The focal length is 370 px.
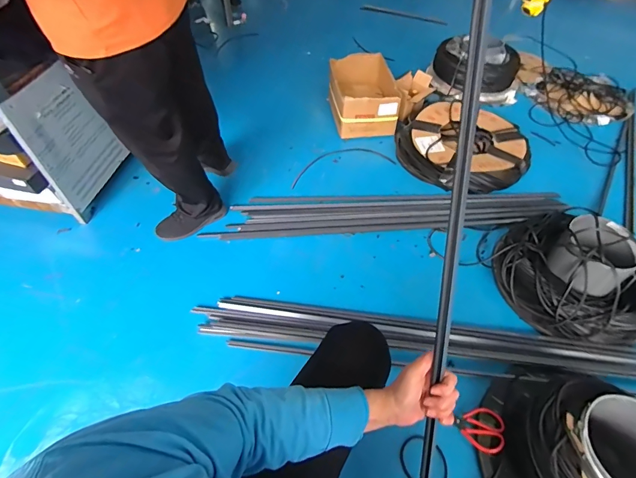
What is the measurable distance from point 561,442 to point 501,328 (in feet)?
1.273

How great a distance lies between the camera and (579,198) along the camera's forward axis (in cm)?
139.3

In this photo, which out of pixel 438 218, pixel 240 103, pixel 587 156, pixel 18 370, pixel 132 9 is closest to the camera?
pixel 132 9

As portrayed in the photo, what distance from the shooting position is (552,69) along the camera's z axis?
1888mm

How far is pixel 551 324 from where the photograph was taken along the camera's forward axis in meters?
1.087

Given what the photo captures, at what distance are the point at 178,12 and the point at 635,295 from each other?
137.6 cm

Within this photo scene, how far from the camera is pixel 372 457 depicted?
2.932ft

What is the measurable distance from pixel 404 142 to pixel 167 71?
1.035 m

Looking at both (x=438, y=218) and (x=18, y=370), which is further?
(x=438, y=218)

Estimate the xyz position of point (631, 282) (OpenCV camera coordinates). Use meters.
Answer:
(0.894, 0.124, 1.059)

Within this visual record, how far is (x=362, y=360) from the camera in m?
0.628

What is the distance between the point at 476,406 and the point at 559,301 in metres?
0.387

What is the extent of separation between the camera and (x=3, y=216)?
1267 millimetres

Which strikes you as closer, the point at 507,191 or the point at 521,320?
the point at 521,320

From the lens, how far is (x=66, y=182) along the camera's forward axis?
4.024ft

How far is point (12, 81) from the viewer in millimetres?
1028

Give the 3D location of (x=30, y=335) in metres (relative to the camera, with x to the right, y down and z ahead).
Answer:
(-0.827, 0.279, 1.065)

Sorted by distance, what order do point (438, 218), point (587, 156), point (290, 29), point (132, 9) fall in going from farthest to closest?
point (290, 29), point (587, 156), point (438, 218), point (132, 9)

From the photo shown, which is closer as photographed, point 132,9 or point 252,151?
point 132,9

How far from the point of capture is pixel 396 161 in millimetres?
1587

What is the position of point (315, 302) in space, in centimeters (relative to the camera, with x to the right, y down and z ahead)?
(-0.9, 20.0, 116.0)

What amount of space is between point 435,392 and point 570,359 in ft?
2.518

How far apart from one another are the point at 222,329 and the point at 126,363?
0.268m
